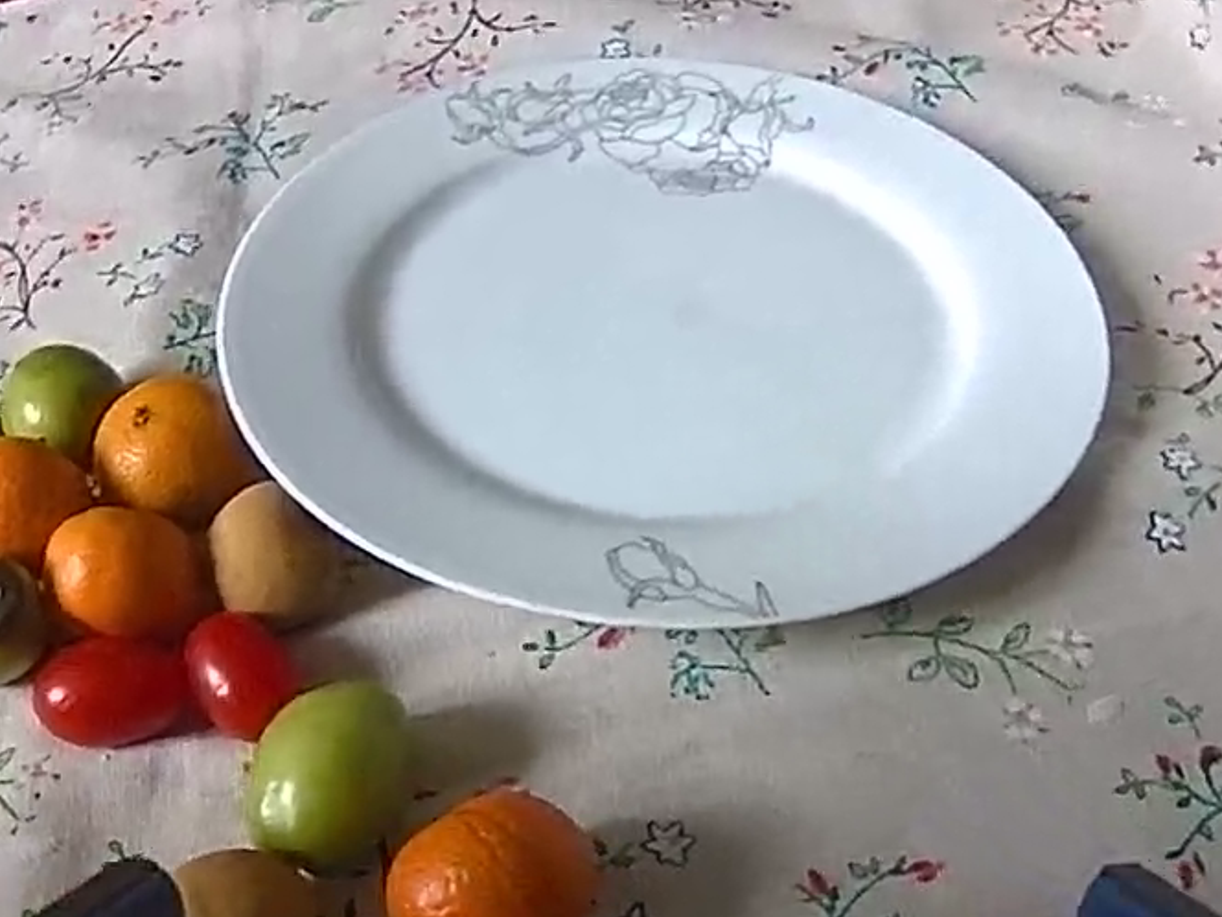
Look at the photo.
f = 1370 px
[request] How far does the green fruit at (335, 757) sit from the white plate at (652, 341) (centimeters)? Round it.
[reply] Approximately 14 centimeters.
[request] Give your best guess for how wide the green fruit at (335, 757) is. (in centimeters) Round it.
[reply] Just about 3 centimeters.
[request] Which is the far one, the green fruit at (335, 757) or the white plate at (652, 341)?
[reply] It's the white plate.
